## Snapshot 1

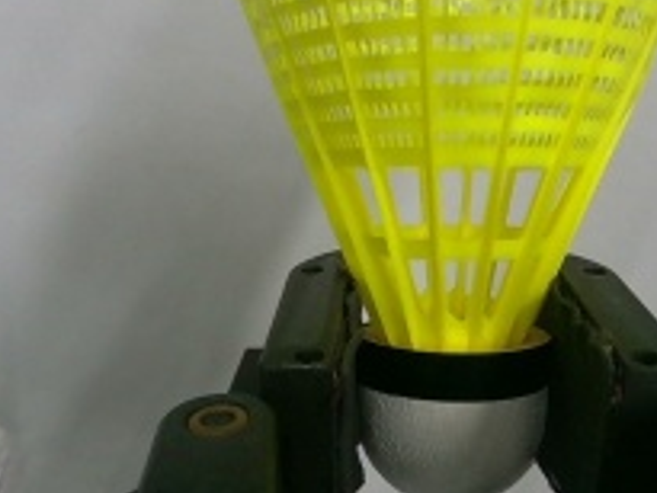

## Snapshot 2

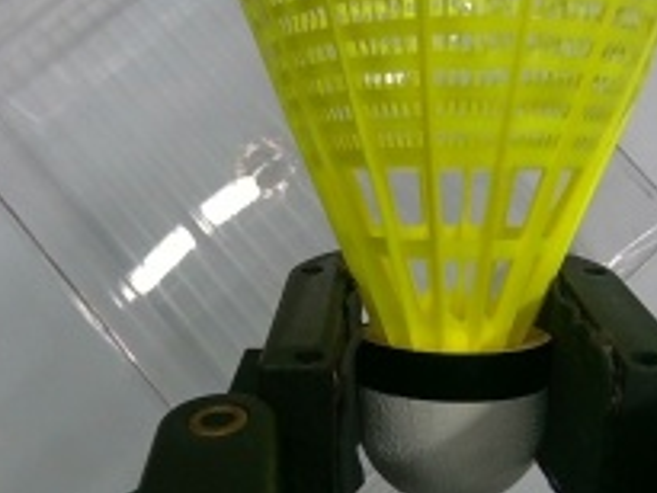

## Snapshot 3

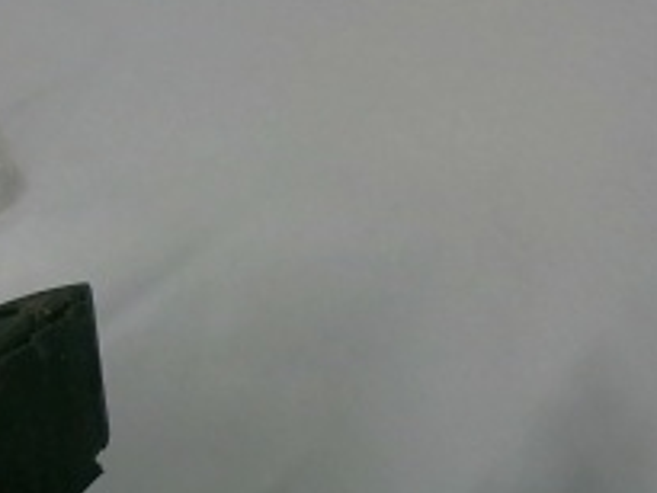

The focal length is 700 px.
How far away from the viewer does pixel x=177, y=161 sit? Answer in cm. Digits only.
17.0
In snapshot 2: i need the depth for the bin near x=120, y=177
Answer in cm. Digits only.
29.8
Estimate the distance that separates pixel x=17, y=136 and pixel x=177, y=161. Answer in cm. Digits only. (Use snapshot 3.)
3.8
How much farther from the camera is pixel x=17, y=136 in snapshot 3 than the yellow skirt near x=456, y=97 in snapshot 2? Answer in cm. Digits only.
9.3
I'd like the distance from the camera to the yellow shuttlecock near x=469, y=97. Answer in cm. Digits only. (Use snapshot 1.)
7.5
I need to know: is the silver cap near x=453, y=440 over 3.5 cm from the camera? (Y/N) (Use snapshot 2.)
Y.
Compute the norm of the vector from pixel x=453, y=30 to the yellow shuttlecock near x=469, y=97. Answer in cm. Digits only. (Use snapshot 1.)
0.7
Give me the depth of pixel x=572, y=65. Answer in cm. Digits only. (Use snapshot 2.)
7.6
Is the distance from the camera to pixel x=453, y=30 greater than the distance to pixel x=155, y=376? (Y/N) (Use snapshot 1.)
N.
